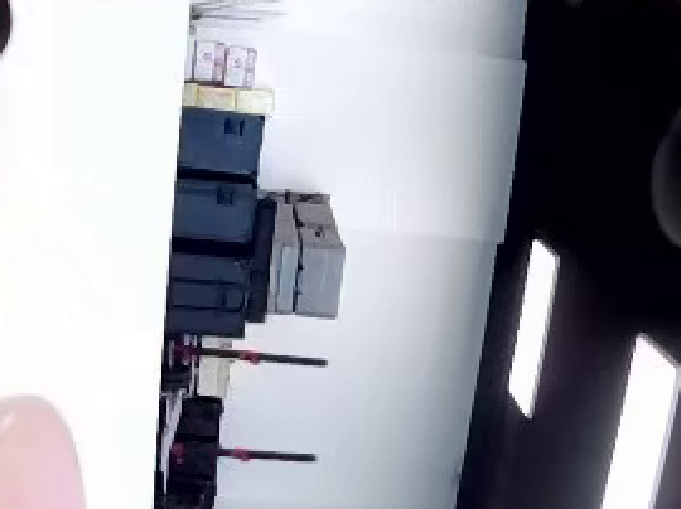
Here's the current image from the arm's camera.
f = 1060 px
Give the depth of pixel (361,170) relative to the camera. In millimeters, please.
Estimated at 3934 millimeters.
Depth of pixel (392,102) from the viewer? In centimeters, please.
389.1 centimeters from the camera.
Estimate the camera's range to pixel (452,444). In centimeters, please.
Approximately 421.8 centimeters.
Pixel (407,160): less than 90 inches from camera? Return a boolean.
false
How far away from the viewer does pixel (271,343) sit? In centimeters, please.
404.1 centimeters or so.
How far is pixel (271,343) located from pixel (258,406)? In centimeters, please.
About 26.5 centimeters, straight-line.
